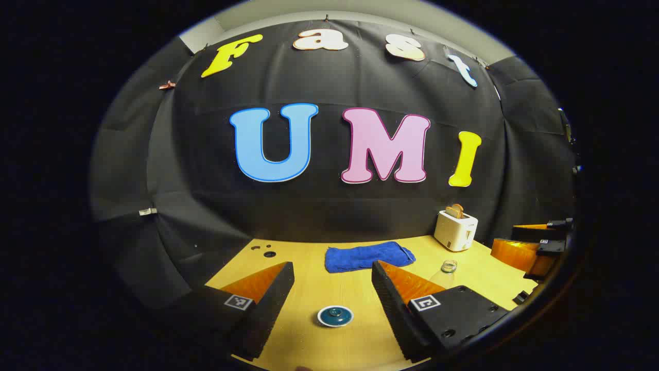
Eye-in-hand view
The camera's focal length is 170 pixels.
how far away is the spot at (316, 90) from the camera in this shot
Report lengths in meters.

0.508

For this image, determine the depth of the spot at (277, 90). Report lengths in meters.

0.498

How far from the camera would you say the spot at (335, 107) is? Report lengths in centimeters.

52.5

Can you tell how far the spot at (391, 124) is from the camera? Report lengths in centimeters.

53.8

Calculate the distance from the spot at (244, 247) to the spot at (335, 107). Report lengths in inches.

31.2

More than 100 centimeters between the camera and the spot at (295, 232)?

no

